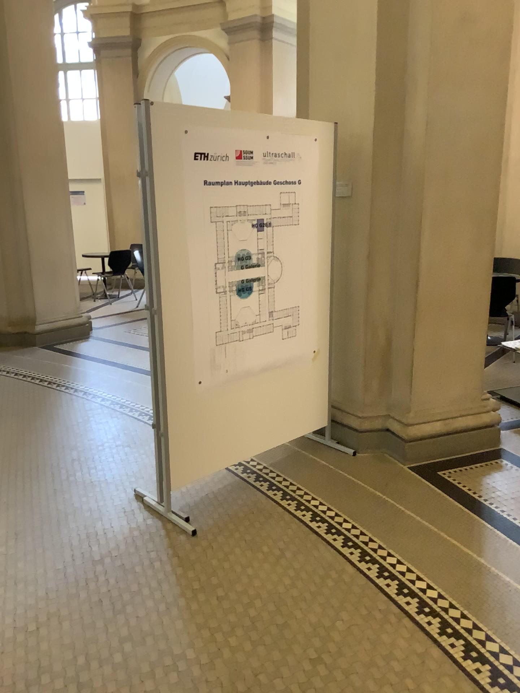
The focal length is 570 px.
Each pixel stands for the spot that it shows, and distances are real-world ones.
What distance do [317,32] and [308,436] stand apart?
7.98 feet

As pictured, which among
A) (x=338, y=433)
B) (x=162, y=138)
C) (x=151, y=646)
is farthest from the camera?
(x=338, y=433)

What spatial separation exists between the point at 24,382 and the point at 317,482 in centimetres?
297

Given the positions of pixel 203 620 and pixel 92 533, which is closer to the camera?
pixel 203 620

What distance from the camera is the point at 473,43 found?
9.98ft

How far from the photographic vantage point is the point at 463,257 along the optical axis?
3.36 metres

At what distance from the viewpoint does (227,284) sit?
2.87 metres

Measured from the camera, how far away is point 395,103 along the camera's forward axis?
3.19m

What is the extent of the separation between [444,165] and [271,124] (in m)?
1.00

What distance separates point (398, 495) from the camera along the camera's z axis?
3.03 meters

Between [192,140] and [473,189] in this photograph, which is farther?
[473,189]

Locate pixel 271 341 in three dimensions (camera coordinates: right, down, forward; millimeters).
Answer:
(54, -19, 3174)

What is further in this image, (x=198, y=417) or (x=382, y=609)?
(x=198, y=417)

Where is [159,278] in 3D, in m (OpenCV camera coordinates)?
(-0.46, -0.30, 2.63)

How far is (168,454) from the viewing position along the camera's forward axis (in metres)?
2.79

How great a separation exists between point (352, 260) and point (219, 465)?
56.7 inches

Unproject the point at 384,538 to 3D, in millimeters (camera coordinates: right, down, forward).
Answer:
(569, 896, 2650)

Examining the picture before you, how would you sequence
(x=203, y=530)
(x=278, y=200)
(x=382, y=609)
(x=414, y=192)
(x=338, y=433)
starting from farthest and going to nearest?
(x=338, y=433)
(x=414, y=192)
(x=278, y=200)
(x=203, y=530)
(x=382, y=609)

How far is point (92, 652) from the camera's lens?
201 cm

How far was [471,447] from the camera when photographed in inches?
139

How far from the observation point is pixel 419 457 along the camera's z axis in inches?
135

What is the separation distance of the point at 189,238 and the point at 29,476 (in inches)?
68.5

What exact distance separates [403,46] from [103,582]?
306cm
